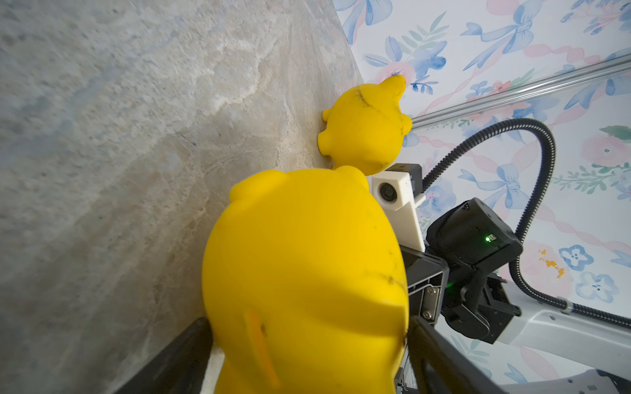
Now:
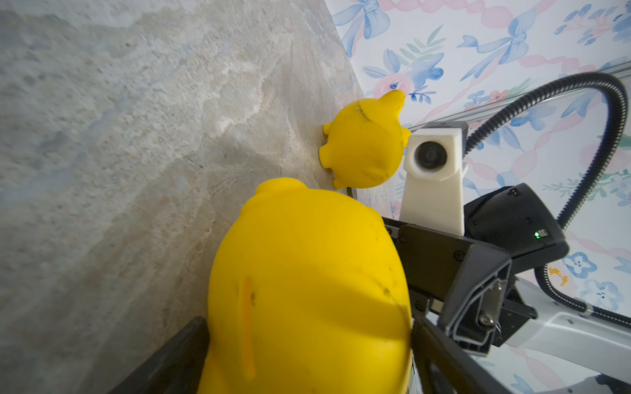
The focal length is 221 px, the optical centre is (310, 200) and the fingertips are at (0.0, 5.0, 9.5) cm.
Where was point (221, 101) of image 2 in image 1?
[215, 78]
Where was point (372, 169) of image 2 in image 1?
[371, 157]
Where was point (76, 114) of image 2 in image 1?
[59, 80]
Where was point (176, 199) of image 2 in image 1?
[168, 175]
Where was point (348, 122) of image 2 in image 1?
[347, 107]
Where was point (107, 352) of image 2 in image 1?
[96, 324]
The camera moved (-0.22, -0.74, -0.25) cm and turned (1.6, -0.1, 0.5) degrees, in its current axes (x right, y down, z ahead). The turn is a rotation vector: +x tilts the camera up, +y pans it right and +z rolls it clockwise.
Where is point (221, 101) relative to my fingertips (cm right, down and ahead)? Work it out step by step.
Match in image 1: (215, 78)
Lens distortion: small, but non-square pixels can throw off triangulation
Depth by eye ≈ 15.1 cm
Right of the camera ≈ -6.1 cm
Down from the camera ≈ -6.4 cm
Offset = (right, down, depth) - fingertips = (-6.1, -6.4, 15.1) - (0.0, 5.0, 9.5) = (-6.1, -11.4, 5.6) cm
Is that point where the fingertips would close? no
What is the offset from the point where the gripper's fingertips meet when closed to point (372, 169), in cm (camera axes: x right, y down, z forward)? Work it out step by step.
Match in image 1: (371, 157)
Lens distortion: small
Without the rotation = (371, 157) rotated by (-1.6, 0.1, -0.5) degrees = (371, 163)
Disparity in y = 163 - 169 = -6 px, too small to triangulate
Depth by eye ≈ 26.4 cm
Right of the camera ≈ 7.4 cm
Down from the camera ≈ -3.5 cm
Offset = (right, down, depth) - fingertips = (7.4, -3.5, 26.4) - (0.0, 5.0, 9.5) = (7.4, -8.5, 16.9) cm
Is that point where the fingertips would close? no
